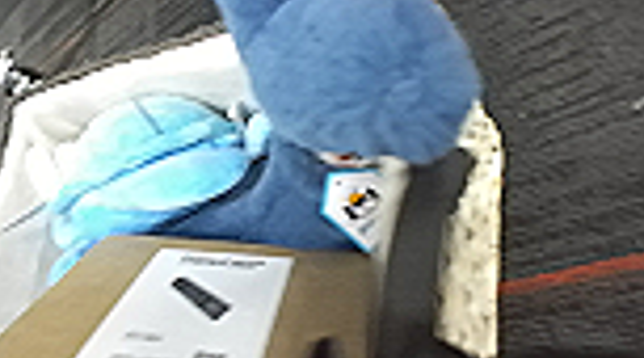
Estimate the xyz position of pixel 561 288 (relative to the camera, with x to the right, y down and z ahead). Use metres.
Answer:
(0.153, 0.070, 0.237)

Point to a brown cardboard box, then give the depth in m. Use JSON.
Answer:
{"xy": [183, 301], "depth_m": 0.176}

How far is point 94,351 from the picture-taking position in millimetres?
154

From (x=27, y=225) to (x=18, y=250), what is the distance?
23mm

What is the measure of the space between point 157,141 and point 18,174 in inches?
7.64

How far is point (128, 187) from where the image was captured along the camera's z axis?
20.6 cm

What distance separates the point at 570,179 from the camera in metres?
0.25

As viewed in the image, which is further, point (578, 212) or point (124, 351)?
point (578, 212)

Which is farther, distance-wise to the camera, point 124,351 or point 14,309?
point 14,309

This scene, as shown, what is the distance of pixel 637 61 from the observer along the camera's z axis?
0.803 ft

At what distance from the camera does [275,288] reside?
18.0 centimetres

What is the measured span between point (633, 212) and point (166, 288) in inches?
10.84

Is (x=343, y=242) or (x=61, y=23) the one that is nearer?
(x=343, y=242)

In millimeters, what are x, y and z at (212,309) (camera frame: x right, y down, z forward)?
(-51, 61, 170)

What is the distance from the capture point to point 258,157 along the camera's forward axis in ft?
0.83

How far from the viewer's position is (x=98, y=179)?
0.22 metres

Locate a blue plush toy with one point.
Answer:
[338, 69]

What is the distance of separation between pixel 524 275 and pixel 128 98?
31.0 centimetres

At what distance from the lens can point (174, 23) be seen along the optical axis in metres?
0.54
